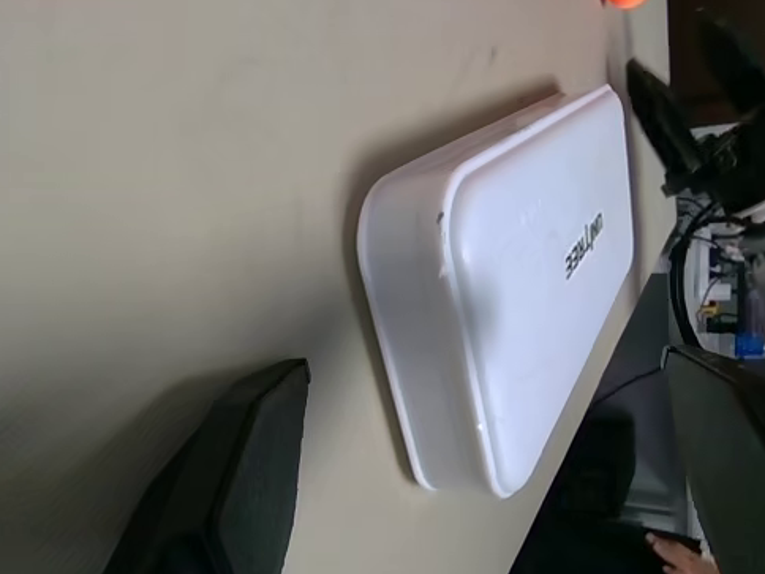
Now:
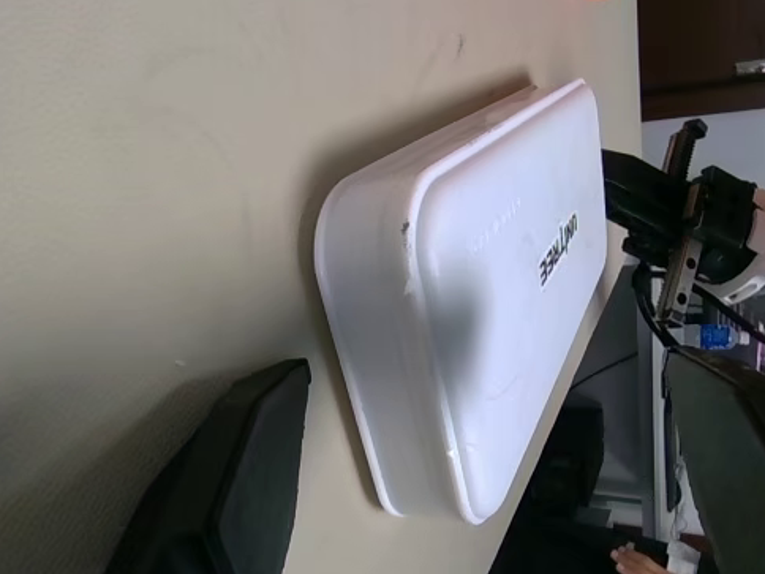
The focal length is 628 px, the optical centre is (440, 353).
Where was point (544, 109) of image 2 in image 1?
[571, 113]
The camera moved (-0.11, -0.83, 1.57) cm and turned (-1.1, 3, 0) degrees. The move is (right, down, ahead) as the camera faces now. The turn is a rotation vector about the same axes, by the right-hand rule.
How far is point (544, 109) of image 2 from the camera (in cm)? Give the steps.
Match in image 1: (571, 113)
Lens distortion: small
Without the rotation = (571, 113) rotated by (1.1, -3, 0) degrees = (538, 101)
Shift in y = 101 - 109 = -8 px, too small to triangulate
Depth: about 21.8 cm
